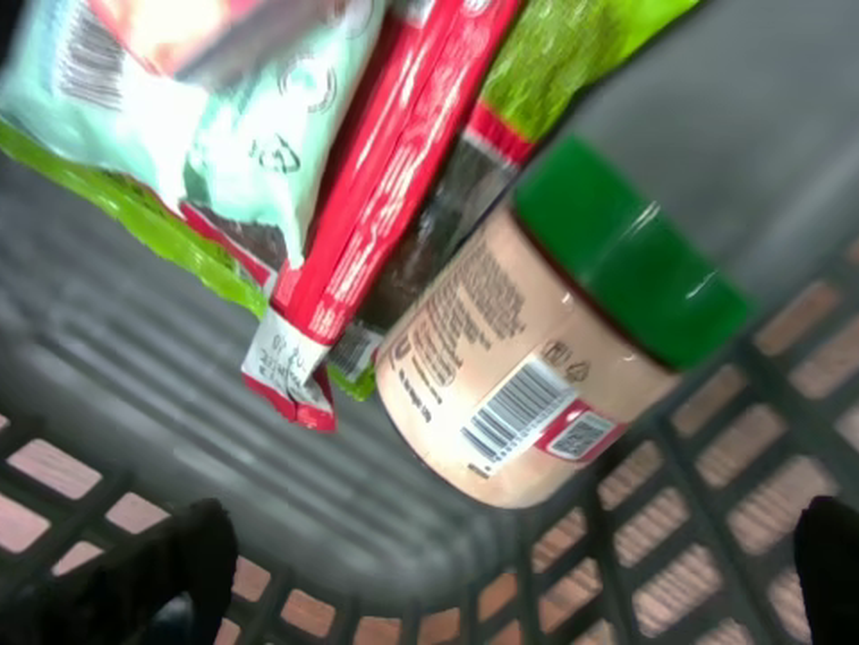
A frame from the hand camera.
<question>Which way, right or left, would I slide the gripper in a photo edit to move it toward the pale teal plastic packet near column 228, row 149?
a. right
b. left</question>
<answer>b.</answer>
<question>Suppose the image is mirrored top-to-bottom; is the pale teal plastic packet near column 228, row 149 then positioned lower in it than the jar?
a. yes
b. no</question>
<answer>a.</answer>
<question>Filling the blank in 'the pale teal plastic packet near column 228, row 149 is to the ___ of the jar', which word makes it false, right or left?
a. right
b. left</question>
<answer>a.</answer>
